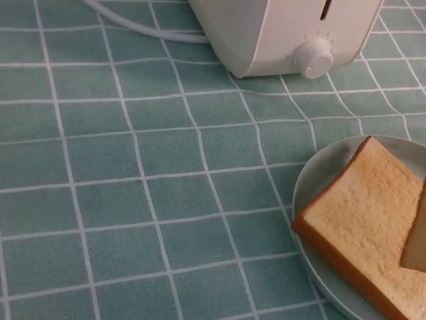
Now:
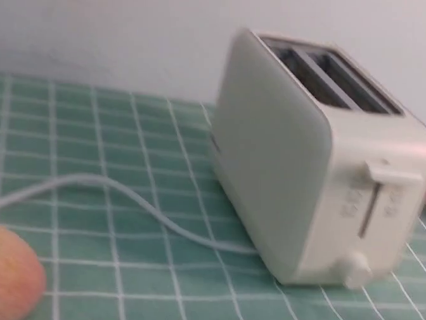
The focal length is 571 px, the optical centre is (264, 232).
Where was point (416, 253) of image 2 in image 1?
[388, 27]
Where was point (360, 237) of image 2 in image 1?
[322, 19]
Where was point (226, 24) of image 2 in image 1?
out of view
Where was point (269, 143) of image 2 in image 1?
out of view
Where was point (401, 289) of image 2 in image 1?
[368, 71]
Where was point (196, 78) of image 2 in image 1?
out of view
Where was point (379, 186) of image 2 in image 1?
out of view
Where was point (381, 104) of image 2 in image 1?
out of view
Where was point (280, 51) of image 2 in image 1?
out of view
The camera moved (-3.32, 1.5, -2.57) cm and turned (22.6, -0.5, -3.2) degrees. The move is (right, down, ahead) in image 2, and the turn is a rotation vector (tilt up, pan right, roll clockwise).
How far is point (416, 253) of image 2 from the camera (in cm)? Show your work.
In image 1: (388, 27)
Lens distortion: small
With the camera's turn undone = (388, 27) rotated by (-22.6, 0.5, 3.2) degrees = (391, 267)
Shift in x = 391 − 416 = -25 px
Pixels from centre = 391 − 264 = 127 px
Depth = (focal length × move right − pixels from centre × move ahead) ÷ shift = (571 × (-3.32) − 127 × (-2.57)) ÷ (-25) = (-1895.72 − (-326.39)) ÷ (-25) = -1569.33 ÷ (-25) = 62.8 cm
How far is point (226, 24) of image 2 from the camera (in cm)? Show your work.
In image 1: out of view, so can't triangulate
Depth ≈ 74.4 cm
